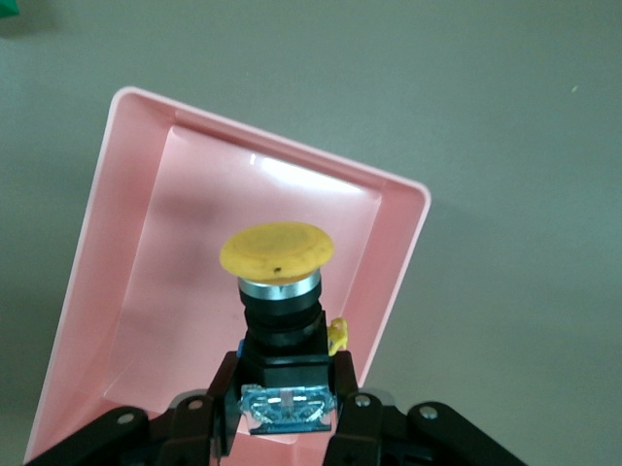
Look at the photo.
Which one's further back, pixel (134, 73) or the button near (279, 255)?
pixel (134, 73)
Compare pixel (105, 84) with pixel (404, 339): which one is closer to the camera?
pixel (105, 84)
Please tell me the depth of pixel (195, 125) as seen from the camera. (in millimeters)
335 mm
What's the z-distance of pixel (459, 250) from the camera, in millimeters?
397 mm
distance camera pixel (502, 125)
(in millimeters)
379 mm
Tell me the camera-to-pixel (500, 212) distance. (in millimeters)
393 mm
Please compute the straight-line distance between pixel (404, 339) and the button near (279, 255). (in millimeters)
320 mm
